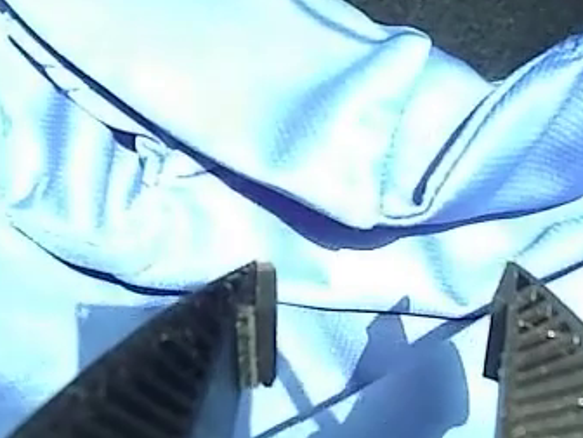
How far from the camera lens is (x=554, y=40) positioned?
0.210m

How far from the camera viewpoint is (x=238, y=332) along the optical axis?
4.91 inches

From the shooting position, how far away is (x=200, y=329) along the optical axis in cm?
11.8

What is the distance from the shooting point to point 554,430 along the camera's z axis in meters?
0.096

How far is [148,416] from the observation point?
99 millimetres

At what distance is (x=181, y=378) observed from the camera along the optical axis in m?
0.107

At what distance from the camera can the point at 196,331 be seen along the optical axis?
11.7 centimetres
